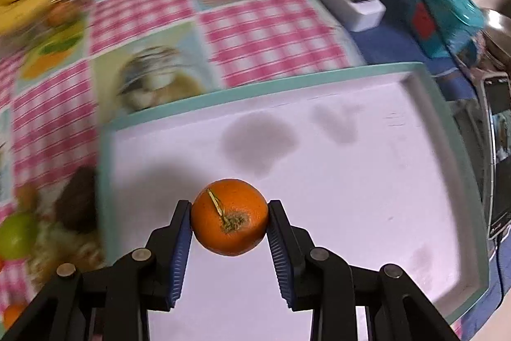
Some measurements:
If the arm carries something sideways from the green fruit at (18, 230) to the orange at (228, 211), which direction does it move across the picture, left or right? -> Right.
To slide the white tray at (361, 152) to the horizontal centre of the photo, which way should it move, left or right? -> Left.
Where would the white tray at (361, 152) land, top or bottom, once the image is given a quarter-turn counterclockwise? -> Top.
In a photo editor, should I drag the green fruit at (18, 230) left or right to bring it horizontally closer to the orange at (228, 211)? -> Right.
